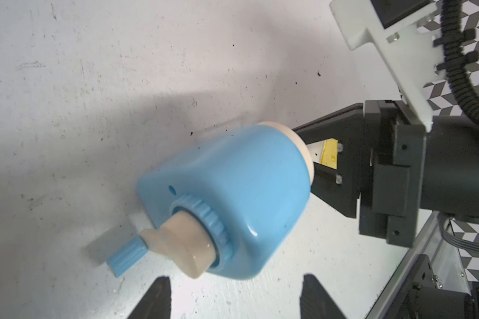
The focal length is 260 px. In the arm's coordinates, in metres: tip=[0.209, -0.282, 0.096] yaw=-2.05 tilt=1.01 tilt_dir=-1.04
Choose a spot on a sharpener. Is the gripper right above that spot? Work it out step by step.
Sharpener: pixel (230, 189)
Going straight down, the gripper lands at: (205, 278)
Offset right in the picture ≈ 0.001 m
Offset up in the picture ≈ 0.031 m
Picture right, in the arm's axes = (cos(yaw), sin(yaw)) = (cos(-2.05), sin(-2.05)) = (-0.461, -0.887)
Picture up, in the arm's axes = (-sin(yaw), cos(yaw)) = (0.887, -0.461)
Move = offset right × picture right + offset up × picture up = 0.001 × (-0.461, -0.887) + 0.031 × (0.887, -0.461) = (0.027, -0.015) m
New position = tip + move = (0.209, -0.282) + (0.027, -0.015) = (0.236, -0.297) m
Length of the move = √(0.027² + (-0.015)²) = 0.031 m
Lined up (within 0.02 m)? 0.031 ≥ 0.02, so no
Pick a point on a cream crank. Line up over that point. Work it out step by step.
Cream crank: pixel (183, 248)
Going straight down, the gripper lands at: (205, 278)
Offset right in the picture ≈ -0.012 m
Offset up in the picture ≈ 0.011 m
Picture right, in the arm's axes = (cos(yaw), sin(yaw)) = (cos(-2.05), sin(-2.05)) = (-0.461, -0.887)
Picture up, in the arm's axes = (-sin(yaw), cos(yaw)) = (0.887, -0.461)
Move = offset right × picture right + offset up × picture up = -0.012 × (-0.461, -0.887) + 0.011 × (0.887, -0.461) = (0.015, 0.006) m
New position = tip + move = (0.209, -0.282) + (0.015, 0.006) = (0.224, -0.276) m
Length of the move = √(0.015² + 0.006²) = 0.016 m
Lined up to begin with (within 0.02 m)? 0.016 < 0.02, so yes
